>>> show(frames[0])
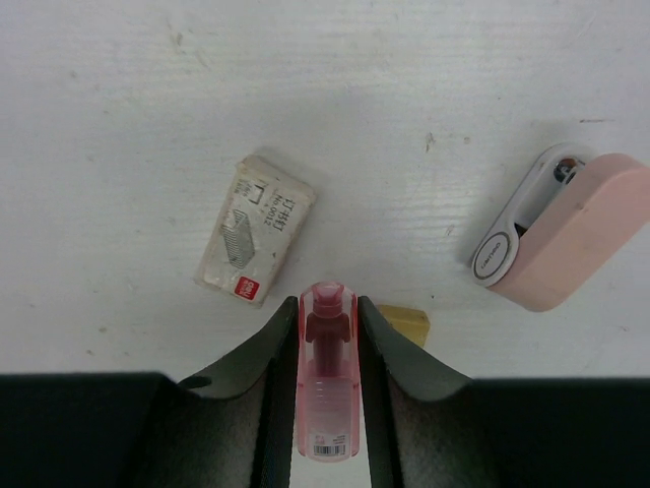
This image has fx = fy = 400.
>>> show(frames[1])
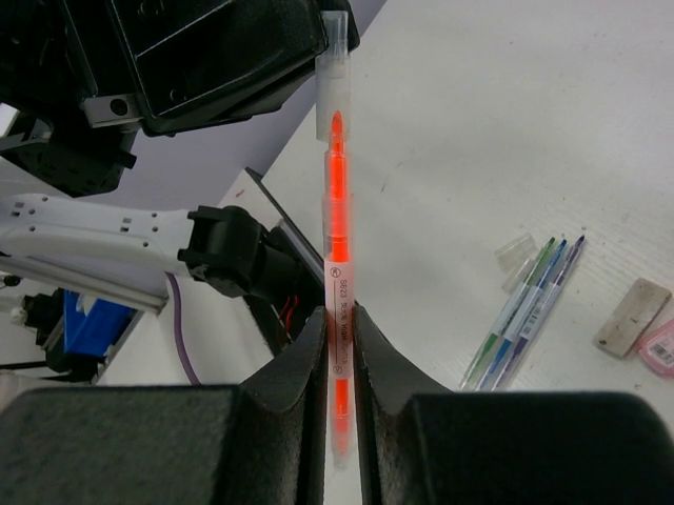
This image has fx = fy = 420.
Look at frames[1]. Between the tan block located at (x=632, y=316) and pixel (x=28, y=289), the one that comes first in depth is the tan block located at (x=632, y=316).
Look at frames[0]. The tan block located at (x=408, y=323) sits 17.1 cm from the camera.
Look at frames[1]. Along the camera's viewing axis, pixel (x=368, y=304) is 44.7 cm out.
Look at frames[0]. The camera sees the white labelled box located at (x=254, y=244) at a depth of 15.5 cm.
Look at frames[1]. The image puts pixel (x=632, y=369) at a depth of 27.3 cm.
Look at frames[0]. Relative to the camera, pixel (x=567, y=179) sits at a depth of 14.6 cm.
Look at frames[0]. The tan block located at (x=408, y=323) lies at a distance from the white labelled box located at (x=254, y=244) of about 7.3 cm.
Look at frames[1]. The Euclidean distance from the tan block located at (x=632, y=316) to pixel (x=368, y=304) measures 24.1 cm.
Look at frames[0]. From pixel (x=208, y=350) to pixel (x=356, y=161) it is 11.2 cm.
